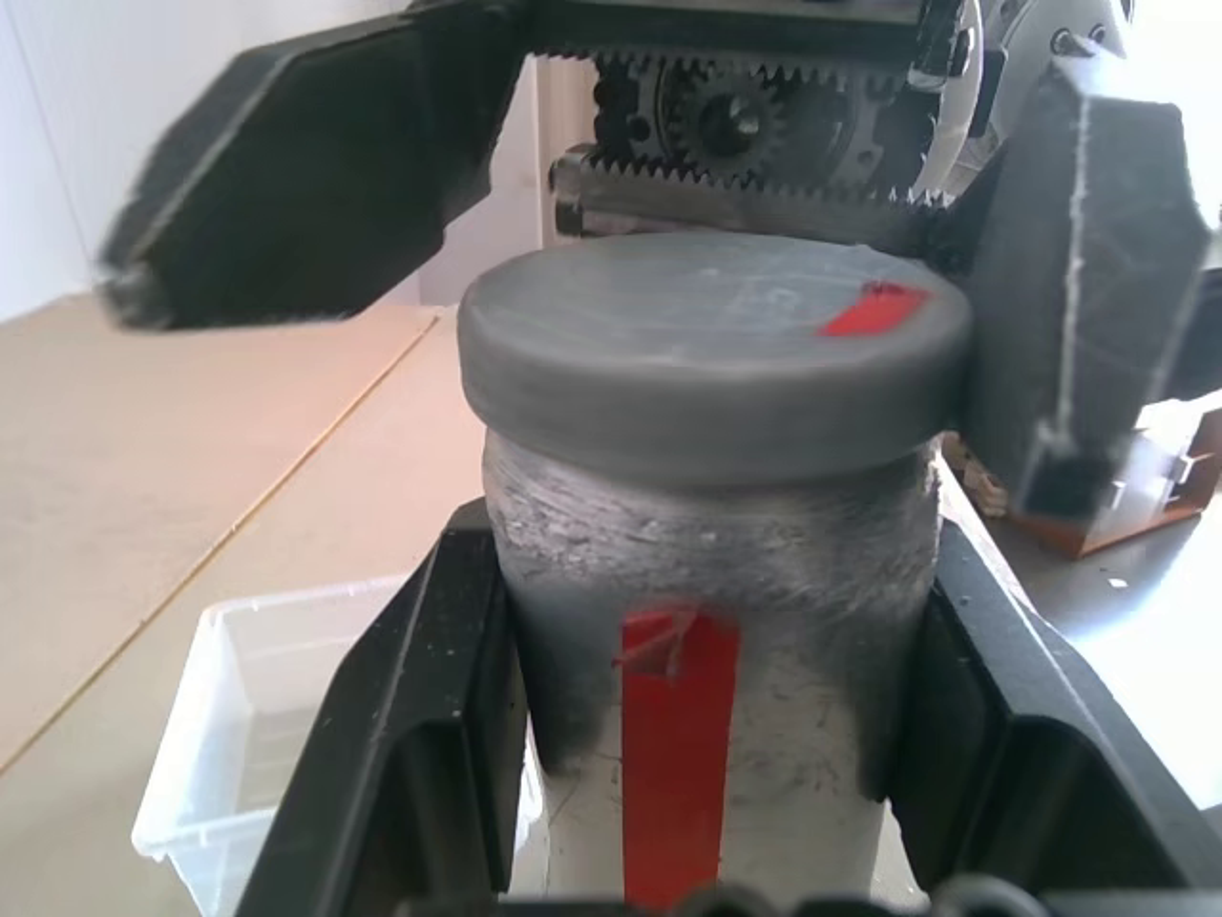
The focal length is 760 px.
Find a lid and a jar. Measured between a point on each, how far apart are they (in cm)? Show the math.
Lid: pixel (711, 344), depth ≈ 5.6 cm
Jar: pixel (716, 633), depth ≈ 6.1 cm
Difference in the image plane ≈ 2.3 cm
Depth difference = 6.1 − 5.6 = 0.5 cm
Total distance = √(difference in the image plane² + depth difference²) = √(2.3² + 0.5²) = 2.4 cm
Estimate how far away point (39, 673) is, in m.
0.288
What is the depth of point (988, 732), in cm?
6.1
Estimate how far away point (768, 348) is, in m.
0.055
